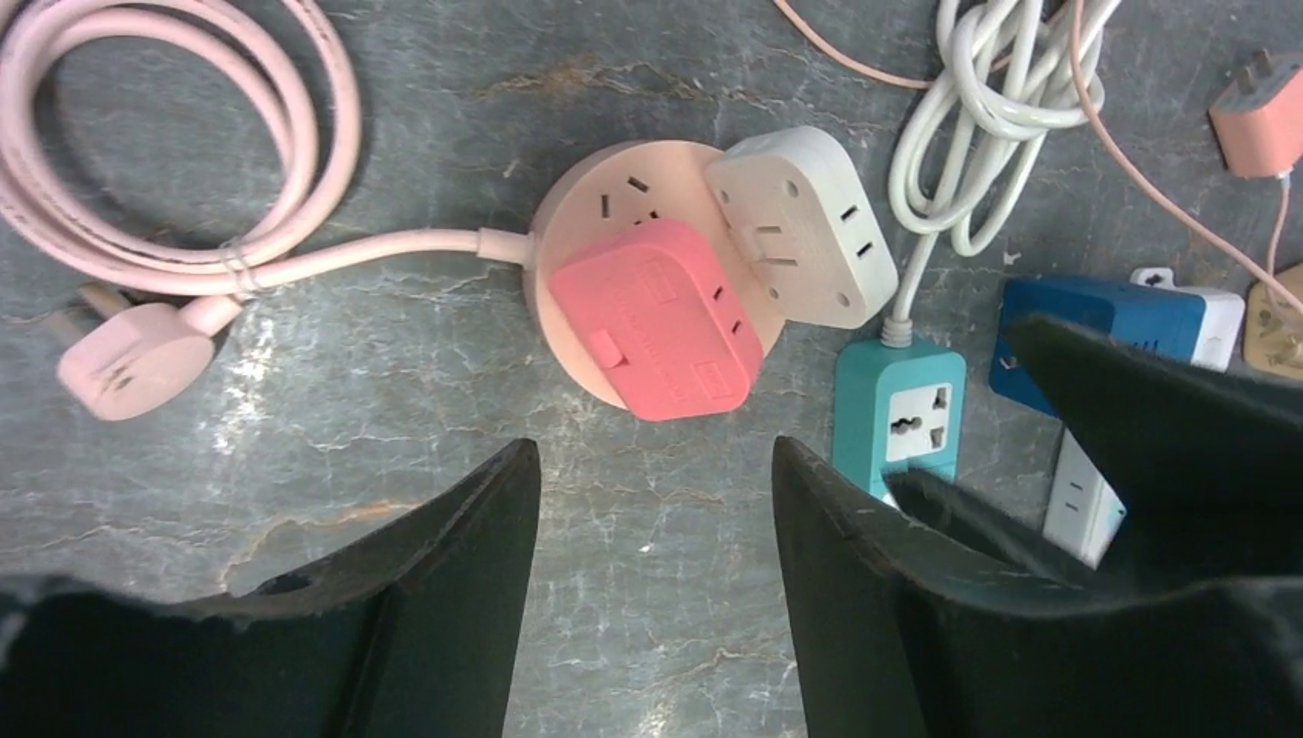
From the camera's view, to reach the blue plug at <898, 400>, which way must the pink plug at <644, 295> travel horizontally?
Right

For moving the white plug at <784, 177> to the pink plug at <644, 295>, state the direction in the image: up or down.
Down

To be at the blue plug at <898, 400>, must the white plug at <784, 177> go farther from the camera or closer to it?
Farther

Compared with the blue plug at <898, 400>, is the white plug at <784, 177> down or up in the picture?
Up

